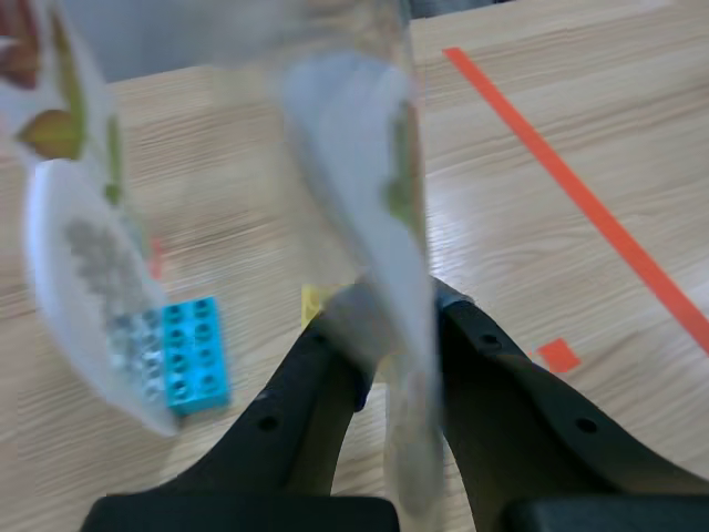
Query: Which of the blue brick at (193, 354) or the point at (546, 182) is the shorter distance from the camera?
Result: The blue brick at (193, 354)
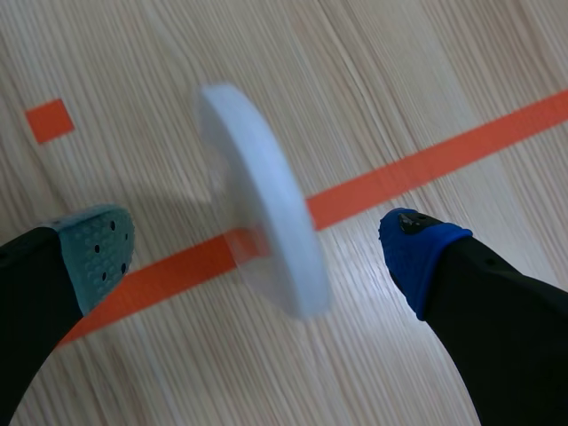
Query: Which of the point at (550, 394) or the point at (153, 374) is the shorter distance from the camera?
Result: The point at (550, 394)
